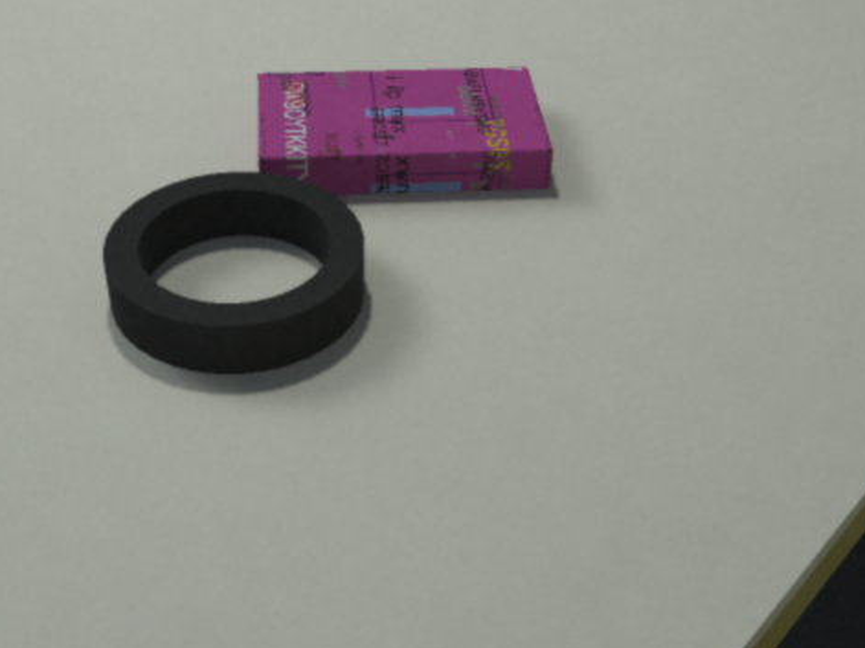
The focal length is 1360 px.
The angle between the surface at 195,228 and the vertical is 0°.
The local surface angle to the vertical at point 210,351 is 0°.
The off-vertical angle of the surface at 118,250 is 90°.
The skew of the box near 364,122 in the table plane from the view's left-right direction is 6°.
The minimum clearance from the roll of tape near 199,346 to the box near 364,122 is 1.5 centimeters.
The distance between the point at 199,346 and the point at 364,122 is 16.0 centimeters.
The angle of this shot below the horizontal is 40°.
